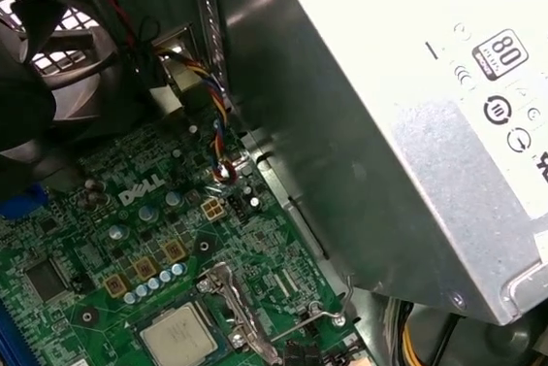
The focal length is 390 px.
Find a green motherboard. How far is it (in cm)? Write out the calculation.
Pixel: (98, 275)
Opposite edges: (37, 358), (282, 210)
Size in pixels = √((282 - 37)² + (358 - 210)²) = 286 px
Physical size ≈ 15.9 cm
Depth = focal length × physical size / size in pixels = 390 × 15.9 / 286 = 21.7 cm
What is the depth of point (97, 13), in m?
0.11
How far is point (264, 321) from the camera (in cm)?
22.0
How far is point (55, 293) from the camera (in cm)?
21.0
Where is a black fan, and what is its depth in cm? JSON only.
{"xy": [33, 116], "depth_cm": 12.8}
